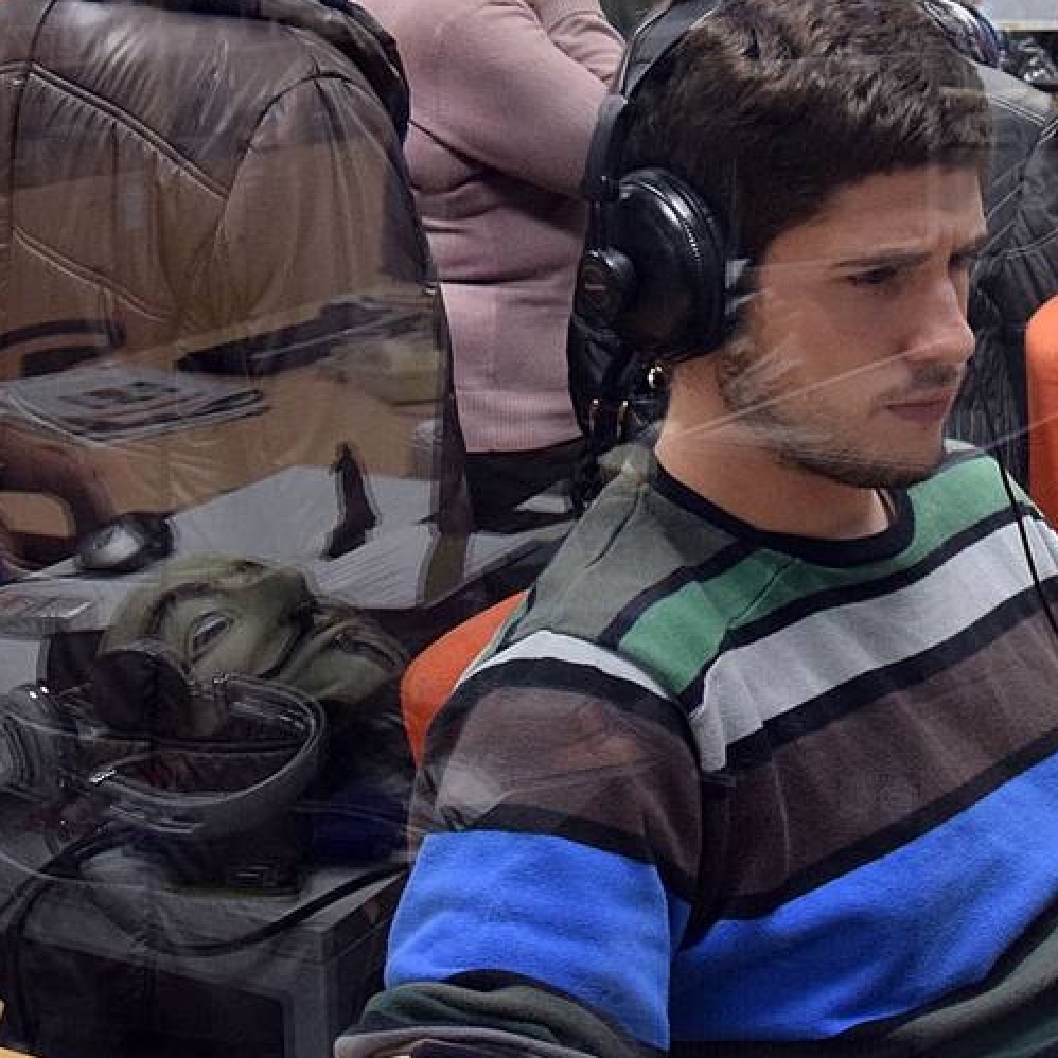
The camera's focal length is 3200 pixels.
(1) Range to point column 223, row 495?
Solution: Seen from the camera, point column 223, row 495 lies at a depth of 251.1 centimeters.
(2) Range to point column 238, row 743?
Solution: Seen from the camera, point column 238, row 743 lies at a depth of 239.6 centimeters.
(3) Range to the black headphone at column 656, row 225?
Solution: Seen from the camera, the black headphone at column 656, row 225 lies at a depth of 184.5 centimeters.
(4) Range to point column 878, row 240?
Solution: Seen from the camera, point column 878, row 240 lies at a depth of 179.7 centimeters.
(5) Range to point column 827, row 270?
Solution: Seen from the camera, point column 827, row 270 lies at a depth of 178.8 centimeters.
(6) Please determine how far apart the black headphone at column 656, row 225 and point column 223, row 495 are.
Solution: The Euclidean distance from the black headphone at column 656, row 225 to point column 223, row 495 measures 76.8 centimeters.
